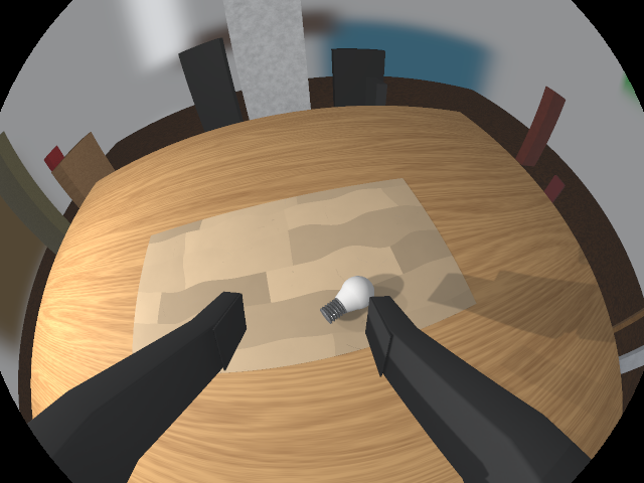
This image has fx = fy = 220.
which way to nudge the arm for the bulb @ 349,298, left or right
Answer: right
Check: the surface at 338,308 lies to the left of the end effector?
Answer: no
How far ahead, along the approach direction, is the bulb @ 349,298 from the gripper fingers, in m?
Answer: 0.072 m
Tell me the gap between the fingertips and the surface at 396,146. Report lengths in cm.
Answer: 35.5 cm
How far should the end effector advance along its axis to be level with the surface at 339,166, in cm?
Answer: 24.4 cm
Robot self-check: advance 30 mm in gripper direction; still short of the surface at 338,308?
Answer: yes
